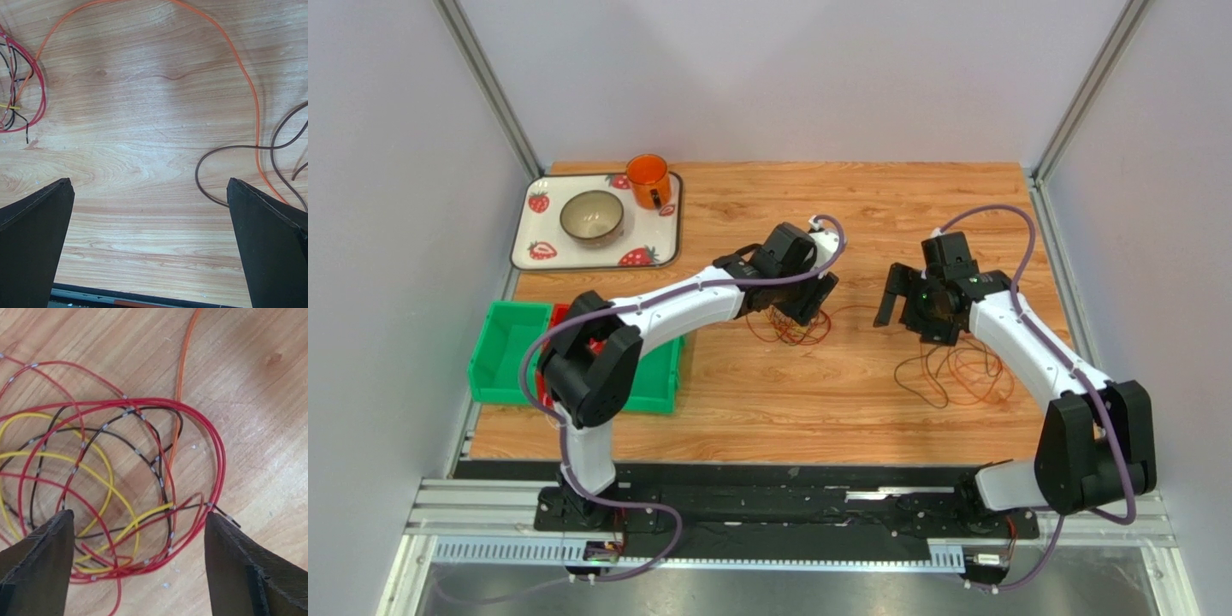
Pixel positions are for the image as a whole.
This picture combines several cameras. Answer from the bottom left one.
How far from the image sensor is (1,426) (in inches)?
8.51

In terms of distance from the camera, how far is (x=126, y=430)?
8.65 inches

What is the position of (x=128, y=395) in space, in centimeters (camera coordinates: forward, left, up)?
(21.8, 1.4, 3.6)

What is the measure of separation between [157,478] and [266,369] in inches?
3.29

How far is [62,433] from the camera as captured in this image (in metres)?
0.218

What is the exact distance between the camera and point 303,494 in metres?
0.229

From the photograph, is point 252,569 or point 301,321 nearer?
point 252,569

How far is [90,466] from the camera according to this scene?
0.726ft

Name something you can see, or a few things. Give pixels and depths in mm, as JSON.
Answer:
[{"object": "coil", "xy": [137, 522], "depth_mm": 226}]

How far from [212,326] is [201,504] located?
9.7 centimetres

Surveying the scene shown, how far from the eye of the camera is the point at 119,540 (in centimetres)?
22.6

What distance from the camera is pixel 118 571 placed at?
22.8 centimetres

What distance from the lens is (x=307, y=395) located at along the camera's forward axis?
22.3 centimetres

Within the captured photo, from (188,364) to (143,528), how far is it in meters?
0.094

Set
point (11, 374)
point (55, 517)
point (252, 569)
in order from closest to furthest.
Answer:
point (252, 569) → point (55, 517) → point (11, 374)

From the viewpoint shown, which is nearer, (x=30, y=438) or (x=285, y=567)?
(x=285, y=567)

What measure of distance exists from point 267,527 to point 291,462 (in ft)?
0.129

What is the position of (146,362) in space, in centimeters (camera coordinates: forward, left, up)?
(21.6, 0.4, 5.3)
